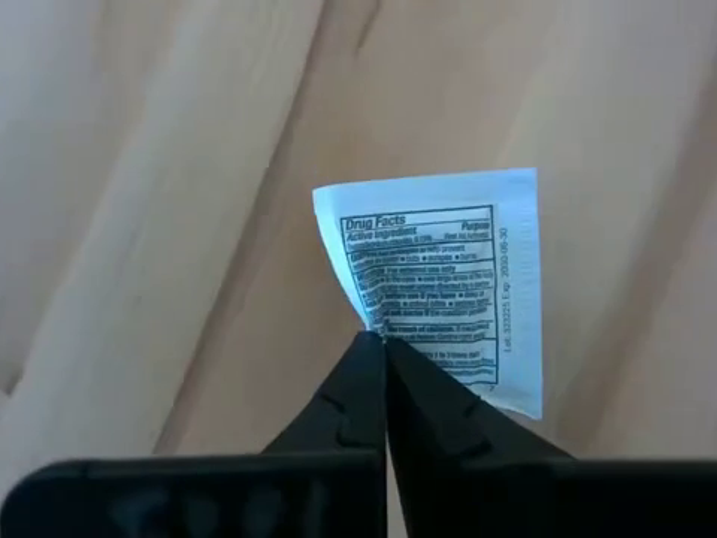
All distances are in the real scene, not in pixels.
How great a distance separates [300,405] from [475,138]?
0.083 meters

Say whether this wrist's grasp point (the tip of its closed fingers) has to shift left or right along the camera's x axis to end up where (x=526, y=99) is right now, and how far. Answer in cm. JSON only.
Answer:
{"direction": "right", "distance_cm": 3.7}

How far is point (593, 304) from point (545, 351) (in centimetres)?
1.8

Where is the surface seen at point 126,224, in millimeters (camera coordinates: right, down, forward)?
(-59, -11, 120)

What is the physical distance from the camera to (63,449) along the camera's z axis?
0.393ft

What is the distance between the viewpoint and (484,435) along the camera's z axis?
65mm

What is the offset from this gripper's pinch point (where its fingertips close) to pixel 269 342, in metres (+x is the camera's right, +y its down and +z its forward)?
(-0.030, -0.001, 0.014)

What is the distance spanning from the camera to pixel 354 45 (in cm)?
12.4

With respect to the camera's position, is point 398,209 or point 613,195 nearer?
point 398,209

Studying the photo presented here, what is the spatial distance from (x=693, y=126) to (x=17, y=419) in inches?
7.56

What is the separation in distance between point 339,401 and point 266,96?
0.083m

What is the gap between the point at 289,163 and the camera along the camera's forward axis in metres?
0.123

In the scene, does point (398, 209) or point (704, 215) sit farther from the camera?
point (704, 215)

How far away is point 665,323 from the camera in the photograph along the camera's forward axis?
13.1 centimetres

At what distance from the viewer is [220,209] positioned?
4.80 inches

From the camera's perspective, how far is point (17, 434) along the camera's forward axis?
0.390ft

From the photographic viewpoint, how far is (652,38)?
129mm

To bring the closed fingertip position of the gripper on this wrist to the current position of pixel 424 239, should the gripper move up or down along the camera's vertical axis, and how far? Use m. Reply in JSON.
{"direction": "up", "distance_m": 0.026}

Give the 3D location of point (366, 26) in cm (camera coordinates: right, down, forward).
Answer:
(0.2, -6.2, 12.4)

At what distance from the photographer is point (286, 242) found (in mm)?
123

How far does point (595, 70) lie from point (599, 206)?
1.40 inches

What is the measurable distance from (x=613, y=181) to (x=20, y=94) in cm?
15.4

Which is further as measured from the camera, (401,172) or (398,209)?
(401,172)

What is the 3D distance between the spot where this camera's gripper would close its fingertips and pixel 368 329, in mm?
8

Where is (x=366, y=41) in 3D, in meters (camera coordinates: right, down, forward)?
(0.002, -0.058, 0.124)
